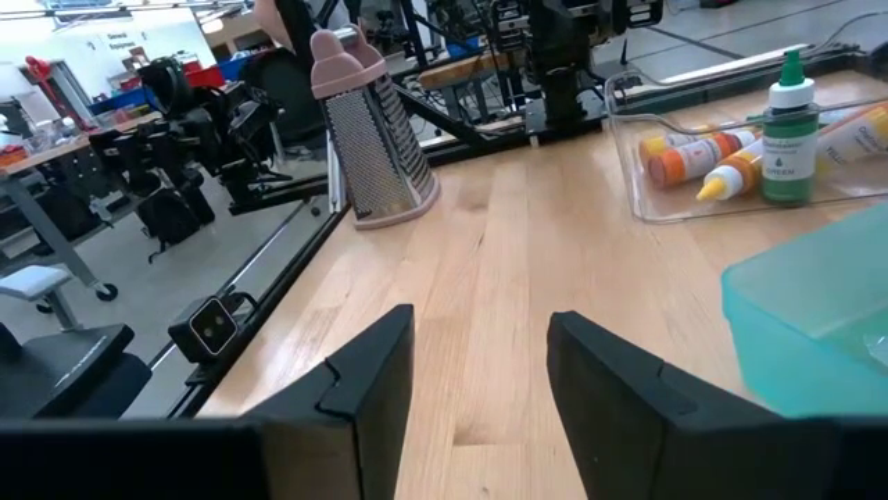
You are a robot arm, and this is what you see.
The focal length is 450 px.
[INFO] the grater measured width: 4.1 inches.
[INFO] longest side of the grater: 9.9 inches.
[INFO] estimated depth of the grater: 23.3 inches.
